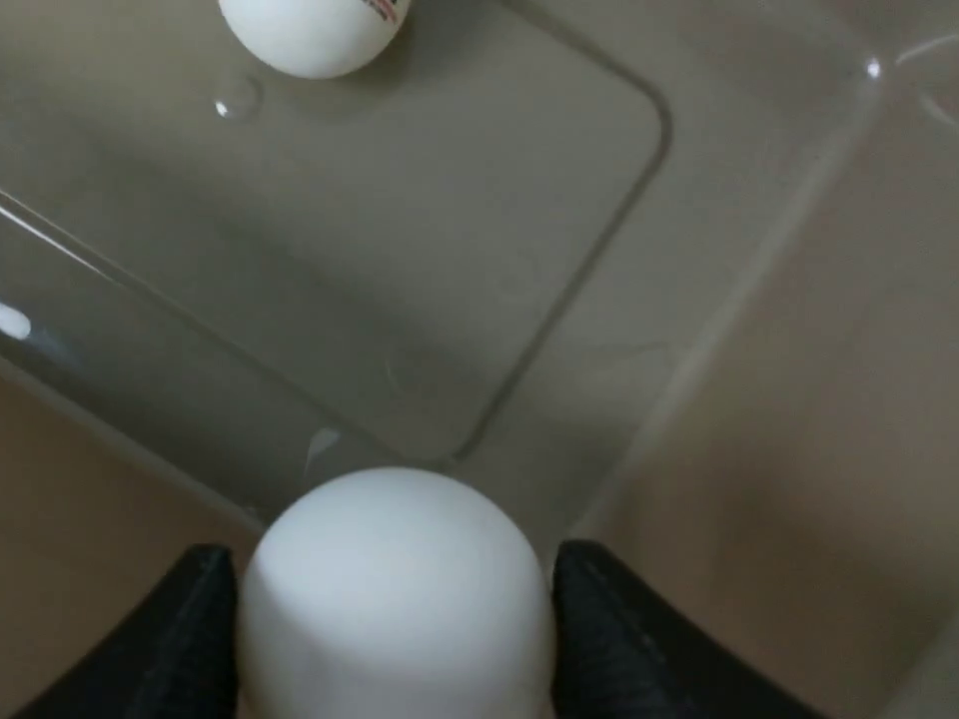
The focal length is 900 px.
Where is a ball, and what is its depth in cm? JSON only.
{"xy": [397, 615], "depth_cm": 9.5}
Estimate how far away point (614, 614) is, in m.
0.09
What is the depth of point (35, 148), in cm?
20.9
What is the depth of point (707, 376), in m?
0.20
